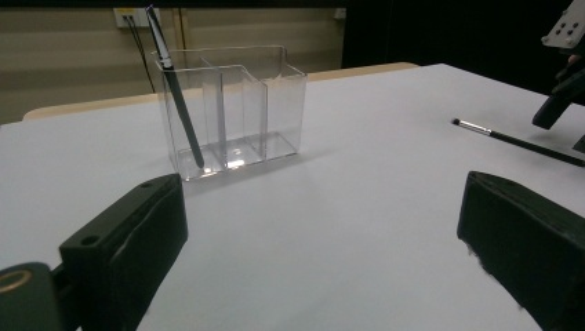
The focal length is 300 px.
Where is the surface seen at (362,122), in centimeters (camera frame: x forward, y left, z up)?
(40.8, -9.4, 5.9)

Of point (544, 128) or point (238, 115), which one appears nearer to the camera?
point (238, 115)

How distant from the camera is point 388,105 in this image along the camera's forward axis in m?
0.47

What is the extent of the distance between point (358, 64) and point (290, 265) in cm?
150.8

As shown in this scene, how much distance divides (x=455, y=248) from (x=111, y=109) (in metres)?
0.42

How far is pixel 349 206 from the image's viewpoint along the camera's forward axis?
26.2 centimetres

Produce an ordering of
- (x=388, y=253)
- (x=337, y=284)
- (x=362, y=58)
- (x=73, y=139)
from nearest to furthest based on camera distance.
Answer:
(x=337, y=284)
(x=388, y=253)
(x=73, y=139)
(x=362, y=58)

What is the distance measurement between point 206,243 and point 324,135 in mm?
205

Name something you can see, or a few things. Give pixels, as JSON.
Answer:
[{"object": "clear three-compartment organizer", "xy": [242, 104]}, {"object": "table", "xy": [496, 170]}]

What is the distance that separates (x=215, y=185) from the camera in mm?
273

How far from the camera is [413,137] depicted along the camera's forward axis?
37.8 cm

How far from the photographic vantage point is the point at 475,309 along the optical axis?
18.7cm

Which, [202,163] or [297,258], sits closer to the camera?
[297,258]

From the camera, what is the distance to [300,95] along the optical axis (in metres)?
0.28

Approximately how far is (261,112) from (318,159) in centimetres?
8.5

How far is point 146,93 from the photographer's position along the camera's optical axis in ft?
4.64

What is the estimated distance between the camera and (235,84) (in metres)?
0.25

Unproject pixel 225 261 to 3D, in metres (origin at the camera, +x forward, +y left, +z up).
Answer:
(0.206, 0.047, -0.066)
